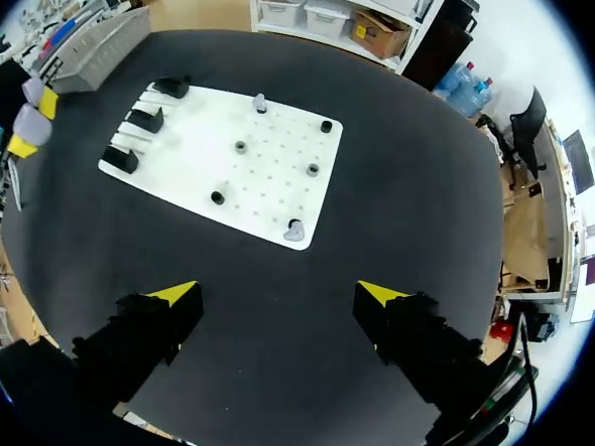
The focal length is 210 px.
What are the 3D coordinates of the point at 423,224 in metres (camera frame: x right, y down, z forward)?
(0.157, 0.003, 0.234)

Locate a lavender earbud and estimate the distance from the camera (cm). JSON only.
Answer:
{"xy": [294, 231], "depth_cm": 17.4}

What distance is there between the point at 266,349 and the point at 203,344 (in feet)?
0.22

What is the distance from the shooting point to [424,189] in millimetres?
243

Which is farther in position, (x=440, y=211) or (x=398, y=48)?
(x=398, y=48)

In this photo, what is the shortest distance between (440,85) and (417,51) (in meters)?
0.34

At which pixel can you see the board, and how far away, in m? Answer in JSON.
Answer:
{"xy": [187, 168], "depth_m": 0.204}

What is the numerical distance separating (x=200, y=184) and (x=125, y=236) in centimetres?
11.3

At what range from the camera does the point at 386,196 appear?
0.23 metres

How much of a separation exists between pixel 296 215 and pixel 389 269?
0.393 feet

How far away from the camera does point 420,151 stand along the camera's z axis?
0.25 meters

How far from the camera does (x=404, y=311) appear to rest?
0.07 meters

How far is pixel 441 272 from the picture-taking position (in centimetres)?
22.7

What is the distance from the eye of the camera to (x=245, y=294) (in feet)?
0.65

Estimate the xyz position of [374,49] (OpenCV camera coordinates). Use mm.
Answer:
(564, -1188, 1042)

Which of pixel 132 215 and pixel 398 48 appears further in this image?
pixel 398 48

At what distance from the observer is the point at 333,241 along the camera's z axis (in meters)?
0.22

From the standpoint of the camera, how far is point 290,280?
8.05 inches

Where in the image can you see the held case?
(29, 124)
